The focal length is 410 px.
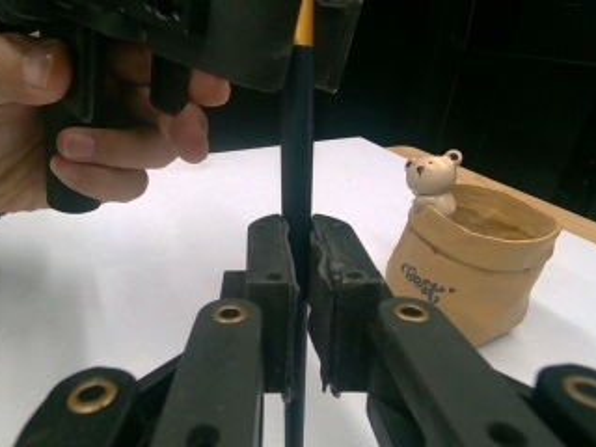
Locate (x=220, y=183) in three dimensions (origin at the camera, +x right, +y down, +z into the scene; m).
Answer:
(-0.086, -0.044, 0.441)

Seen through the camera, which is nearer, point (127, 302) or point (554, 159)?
point (127, 302)

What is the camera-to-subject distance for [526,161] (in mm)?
1479

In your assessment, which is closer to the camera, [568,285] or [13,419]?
[13,419]

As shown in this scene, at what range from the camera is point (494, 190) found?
0.270 m

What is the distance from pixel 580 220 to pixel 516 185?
116.8cm

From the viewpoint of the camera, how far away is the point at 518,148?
1474 mm

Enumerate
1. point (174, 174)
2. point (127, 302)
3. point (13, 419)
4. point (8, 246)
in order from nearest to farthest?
point (13, 419), point (127, 302), point (8, 246), point (174, 174)

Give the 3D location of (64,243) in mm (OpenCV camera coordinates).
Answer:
(-190, 16, 313)

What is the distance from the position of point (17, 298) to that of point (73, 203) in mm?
120

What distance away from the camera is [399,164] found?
0.545 metres

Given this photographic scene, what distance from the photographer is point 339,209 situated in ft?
1.344

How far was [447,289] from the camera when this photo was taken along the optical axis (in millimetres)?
237

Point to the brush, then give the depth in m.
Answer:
(297, 140), 0.083 m

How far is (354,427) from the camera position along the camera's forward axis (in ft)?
0.642

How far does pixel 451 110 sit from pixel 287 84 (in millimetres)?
1522

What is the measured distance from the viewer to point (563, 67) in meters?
1.123

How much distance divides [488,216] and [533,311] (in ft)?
0.246
